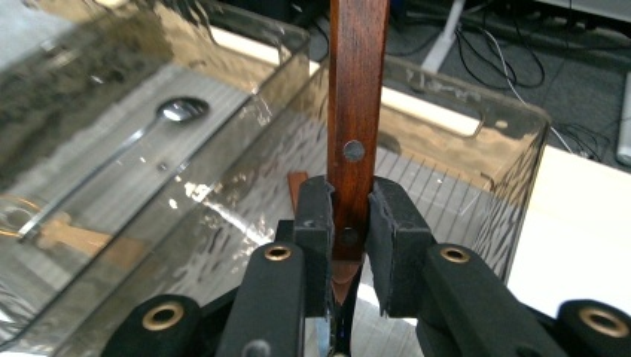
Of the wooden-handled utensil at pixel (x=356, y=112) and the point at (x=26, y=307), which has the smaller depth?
wooden-handled utensil at pixel (x=356, y=112)

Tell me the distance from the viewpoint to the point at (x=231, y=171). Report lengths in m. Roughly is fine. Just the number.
0.22

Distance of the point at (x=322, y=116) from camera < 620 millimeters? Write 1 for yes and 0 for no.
1

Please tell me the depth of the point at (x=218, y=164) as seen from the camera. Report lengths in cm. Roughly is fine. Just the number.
21

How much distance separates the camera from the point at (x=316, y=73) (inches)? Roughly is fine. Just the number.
10

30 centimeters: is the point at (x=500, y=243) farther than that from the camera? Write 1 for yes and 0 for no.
0

